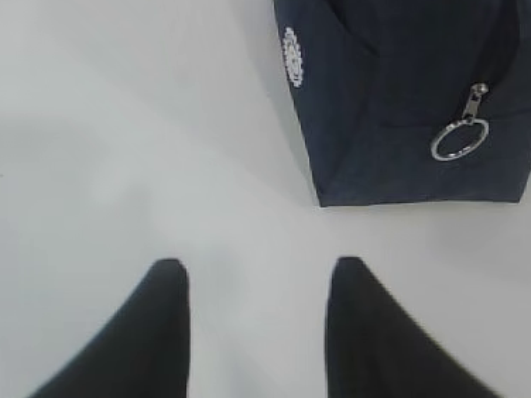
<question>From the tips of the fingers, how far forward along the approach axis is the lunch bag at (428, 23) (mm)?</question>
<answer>approximately 208 mm</answer>
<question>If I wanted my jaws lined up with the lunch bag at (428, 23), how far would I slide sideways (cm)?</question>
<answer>7.9 cm to the right</answer>
